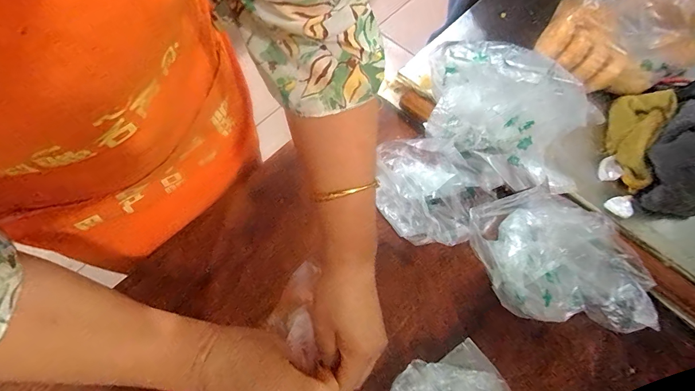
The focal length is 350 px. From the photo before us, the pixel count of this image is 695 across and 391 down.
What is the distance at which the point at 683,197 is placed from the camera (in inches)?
17.15

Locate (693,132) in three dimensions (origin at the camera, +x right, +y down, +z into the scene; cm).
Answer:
(41.9, -7.6, 43.7)

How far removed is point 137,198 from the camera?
0.44 meters

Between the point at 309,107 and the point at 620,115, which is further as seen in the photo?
the point at 620,115

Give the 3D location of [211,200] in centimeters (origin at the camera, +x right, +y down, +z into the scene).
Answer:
(-21.4, 0.7, 55.3)

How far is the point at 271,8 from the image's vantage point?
241 millimetres

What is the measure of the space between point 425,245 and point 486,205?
0.10 meters

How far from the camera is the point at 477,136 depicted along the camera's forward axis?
502mm

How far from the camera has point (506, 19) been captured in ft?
2.27

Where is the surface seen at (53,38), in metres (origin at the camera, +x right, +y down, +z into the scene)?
(-0.112, -0.060, 0.133)

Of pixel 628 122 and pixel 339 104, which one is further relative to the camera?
pixel 628 122

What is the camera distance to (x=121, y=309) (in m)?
0.28

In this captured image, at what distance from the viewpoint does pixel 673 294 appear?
1.473ft

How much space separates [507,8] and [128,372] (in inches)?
32.22

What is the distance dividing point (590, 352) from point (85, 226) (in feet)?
2.07

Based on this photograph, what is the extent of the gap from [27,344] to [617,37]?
72.7cm

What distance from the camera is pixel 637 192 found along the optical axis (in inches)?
18.82

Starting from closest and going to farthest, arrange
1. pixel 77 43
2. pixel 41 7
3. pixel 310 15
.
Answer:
pixel 41 7
pixel 77 43
pixel 310 15

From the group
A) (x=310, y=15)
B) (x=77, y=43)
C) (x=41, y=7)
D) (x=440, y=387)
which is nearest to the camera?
(x=41, y=7)

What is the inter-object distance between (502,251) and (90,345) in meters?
0.42

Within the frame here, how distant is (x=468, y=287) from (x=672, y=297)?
0.814 feet

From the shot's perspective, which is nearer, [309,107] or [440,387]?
[309,107]

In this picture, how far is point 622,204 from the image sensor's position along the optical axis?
1.526 ft
